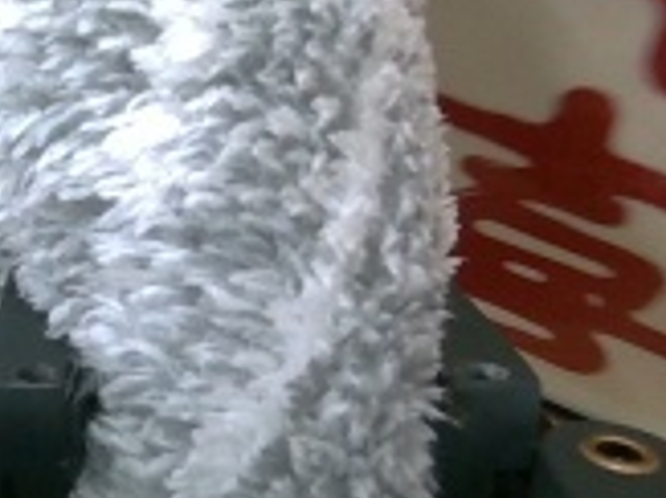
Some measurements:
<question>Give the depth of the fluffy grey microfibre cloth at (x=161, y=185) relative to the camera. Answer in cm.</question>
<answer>Close to 7.3 cm.</answer>
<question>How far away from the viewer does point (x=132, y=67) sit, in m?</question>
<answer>The depth is 0.075 m.</answer>
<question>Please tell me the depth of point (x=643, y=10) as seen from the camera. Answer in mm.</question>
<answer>Point (x=643, y=10) sits about 111 mm away.</answer>
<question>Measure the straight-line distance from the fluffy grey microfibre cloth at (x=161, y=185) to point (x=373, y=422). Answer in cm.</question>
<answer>Approximately 2.6 cm.</answer>
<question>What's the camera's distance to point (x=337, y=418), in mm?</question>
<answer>The camera is 74 mm from point (x=337, y=418).</answer>
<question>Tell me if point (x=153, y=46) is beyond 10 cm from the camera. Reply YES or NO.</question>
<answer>NO</answer>
